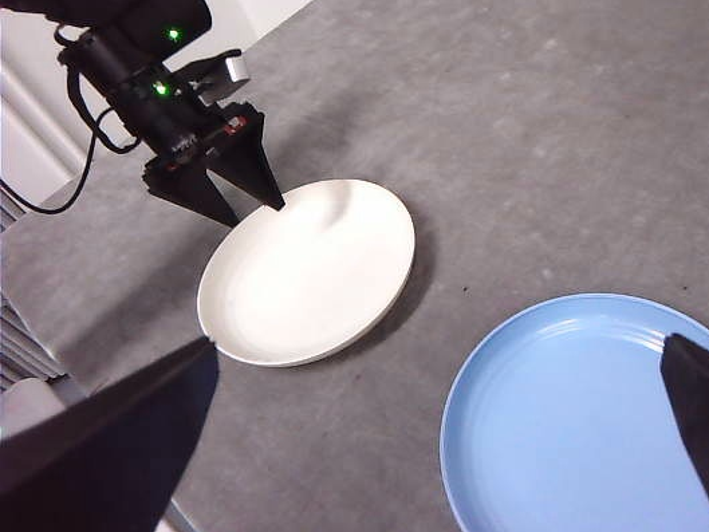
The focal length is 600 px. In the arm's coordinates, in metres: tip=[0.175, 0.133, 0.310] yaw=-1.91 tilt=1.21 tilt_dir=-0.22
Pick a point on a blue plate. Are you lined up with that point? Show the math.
Blue plate: at (576, 414)
Spot straight below the gripper: below the picture
Error right in the picture ≈ 0.011 m
Error up in the picture ≈ 0.131 m
Picture right, in the arm's axes = (cos(yaw), sin(yaw)) = (cos(-1.91), sin(-1.91)) = (-0.333, -0.943)
Picture up, in the arm's axes = (-sin(yaw), cos(yaw)) = (0.943, -0.333)
Move = error right × picture right + error up × picture up = 0.011 × (-0.333, -0.943) + 0.131 × (0.943, -0.333) = (0.120, -0.054) m
Goal = tip + move = (0.175, 0.133) + (0.120, -0.054) = (0.295, 0.079) m
Length of the move = √(0.120² + (-0.054)²) = 0.132 m
Lined up (within 0.02 m)? 0.132 ≥ 0.02, so no
